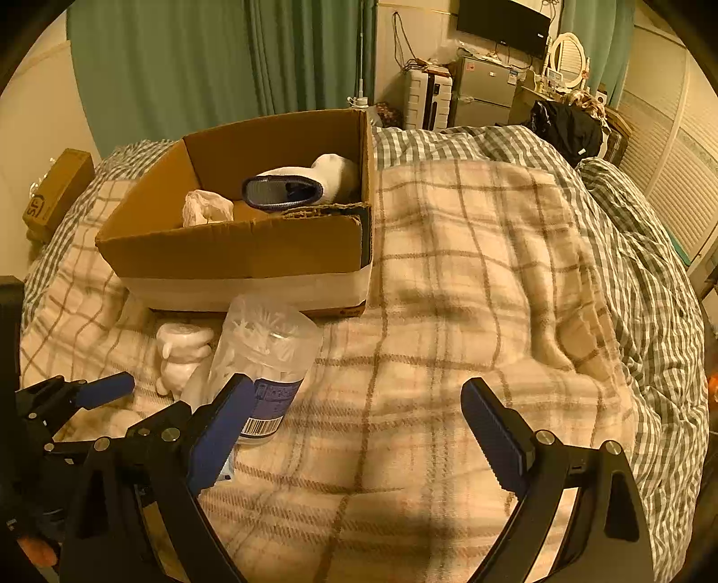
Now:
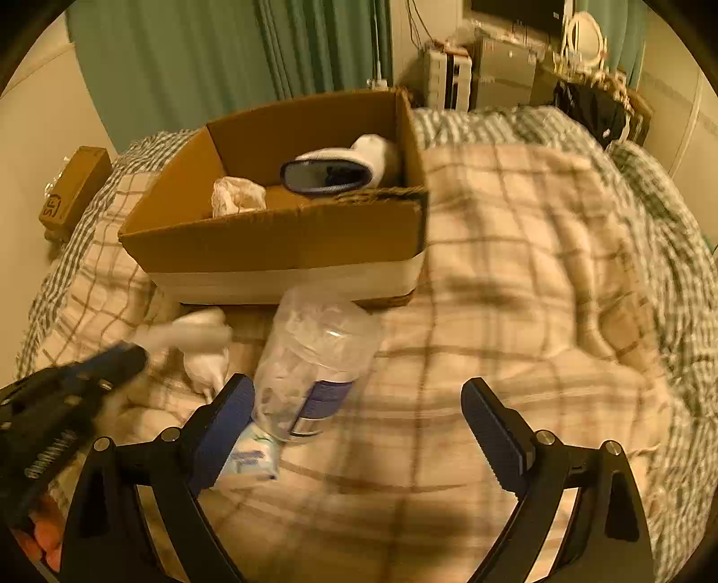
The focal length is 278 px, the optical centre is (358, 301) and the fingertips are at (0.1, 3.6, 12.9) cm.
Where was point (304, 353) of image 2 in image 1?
[252, 355]
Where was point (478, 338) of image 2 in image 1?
[426, 348]
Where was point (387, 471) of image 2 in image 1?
[335, 472]
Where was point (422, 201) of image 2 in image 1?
[362, 215]
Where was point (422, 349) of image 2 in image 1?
[372, 358]
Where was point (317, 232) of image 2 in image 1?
[268, 245]
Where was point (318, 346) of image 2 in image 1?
[265, 349]
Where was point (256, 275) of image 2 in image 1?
[216, 283]
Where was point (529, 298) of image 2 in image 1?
[482, 309]
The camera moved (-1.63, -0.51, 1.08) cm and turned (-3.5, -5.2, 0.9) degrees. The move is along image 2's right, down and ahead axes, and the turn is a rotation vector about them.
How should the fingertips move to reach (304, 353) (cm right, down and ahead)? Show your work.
Same point in image 1: (252, 355)
Lens distortion: too large to triangulate
Depth by eye ~ 14.3 cm
Right of the camera = (x - centre x) * depth / focal length = (304 - 358) * 14.3 / 278 = -2.8 cm
Down from the camera = (y - centre y) * depth / focal length = (353 - 301) * 14.3 / 278 = 2.7 cm
From the fingertips = (right, down, depth) - fingertips = (-2.8, 2.7, 14.3) - (0.1, 3.6, 12.9) = (-2.9, -0.9, 1.4) cm
Between the fingers? no
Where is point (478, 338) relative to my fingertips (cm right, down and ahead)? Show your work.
Same point in image 1: (426, 348)
Lens distortion: too large to triangulate
Depth by eye ~ 18.3 cm
Right of the camera ~ 8.5 cm
Down from the camera ~ 2.6 cm
From the fingertips = (right, down, depth) - fingertips = (8.5, 2.6, 18.3) - (0.1, 3.6, 12.9) = (8.4, -1.0, 5.4) cm
Between the fingers? no
